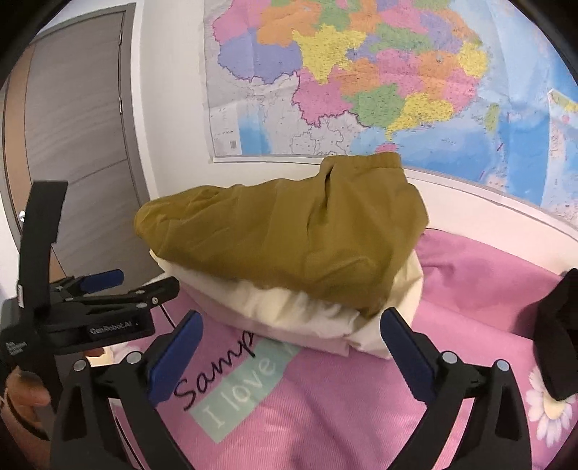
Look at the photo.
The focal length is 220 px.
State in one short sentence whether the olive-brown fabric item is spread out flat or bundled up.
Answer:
The olive-brown fabric item is bundled up.
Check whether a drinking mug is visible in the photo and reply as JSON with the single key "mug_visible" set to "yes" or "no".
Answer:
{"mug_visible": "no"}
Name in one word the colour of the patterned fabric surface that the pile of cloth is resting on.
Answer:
Pink
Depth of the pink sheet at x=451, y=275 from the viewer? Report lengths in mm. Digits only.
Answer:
281
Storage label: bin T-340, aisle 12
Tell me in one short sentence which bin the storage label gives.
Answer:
The label gives bin T-340.
